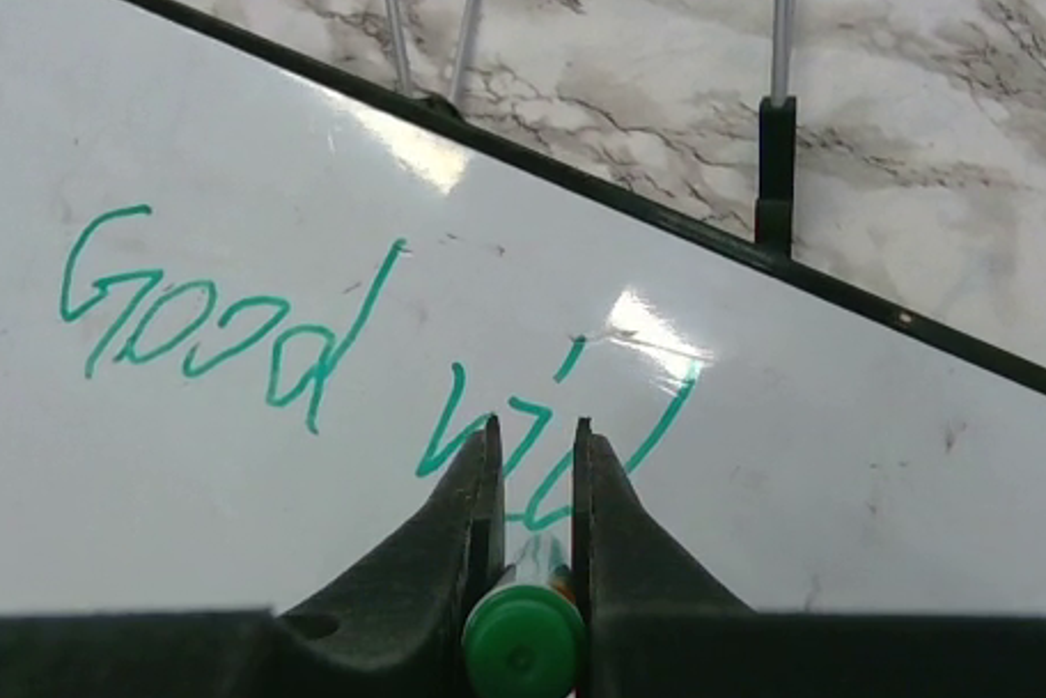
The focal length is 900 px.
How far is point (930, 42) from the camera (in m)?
0.365
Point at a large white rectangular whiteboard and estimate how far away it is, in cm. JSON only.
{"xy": [262, 288], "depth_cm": 24.9}
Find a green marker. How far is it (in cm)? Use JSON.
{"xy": [526, 630], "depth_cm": 7.8}
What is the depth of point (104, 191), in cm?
26.0
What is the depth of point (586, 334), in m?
0.232
